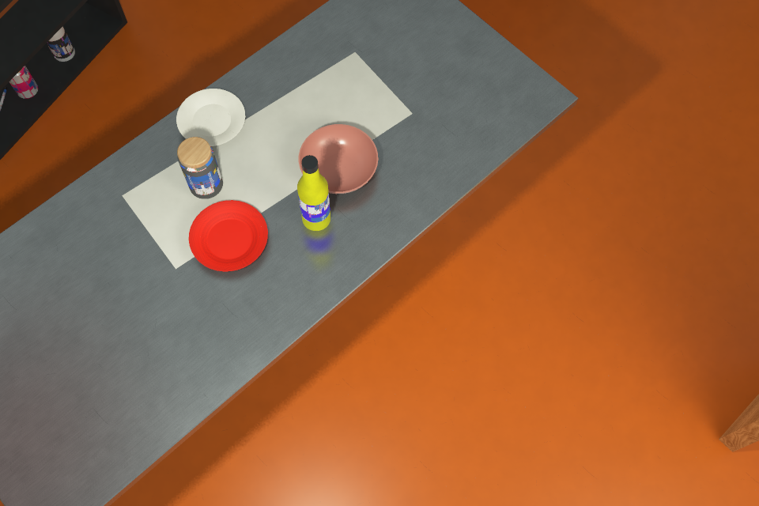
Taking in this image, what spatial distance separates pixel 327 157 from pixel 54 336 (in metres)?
0.663

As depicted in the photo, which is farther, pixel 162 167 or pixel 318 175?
pixel 162 167

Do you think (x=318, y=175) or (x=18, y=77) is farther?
(x=18, y=77)

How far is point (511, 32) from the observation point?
2722 mm

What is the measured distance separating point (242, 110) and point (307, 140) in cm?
17.7

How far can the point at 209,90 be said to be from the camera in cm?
180.7

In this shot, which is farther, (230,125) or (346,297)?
(230,125)

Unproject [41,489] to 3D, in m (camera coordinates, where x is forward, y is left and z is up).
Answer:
(1.469, 0.613, -0.428)

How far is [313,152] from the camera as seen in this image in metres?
1.747

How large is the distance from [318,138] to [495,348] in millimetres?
864

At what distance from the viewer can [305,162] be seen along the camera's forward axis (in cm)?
148.9

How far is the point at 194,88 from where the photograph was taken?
2608mm

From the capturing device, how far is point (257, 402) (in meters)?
2.197

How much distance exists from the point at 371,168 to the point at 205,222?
0.364 metres

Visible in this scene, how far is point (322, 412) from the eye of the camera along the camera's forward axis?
86.22 inches

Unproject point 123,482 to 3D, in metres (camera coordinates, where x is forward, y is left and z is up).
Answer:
(1.476, 0.466, -0.419)

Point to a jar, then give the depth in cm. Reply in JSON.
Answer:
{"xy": [199, 168], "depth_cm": 160.0}

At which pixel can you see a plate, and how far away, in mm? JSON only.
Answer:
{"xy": [228, 236], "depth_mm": 1676}

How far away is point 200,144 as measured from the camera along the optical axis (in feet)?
5.259
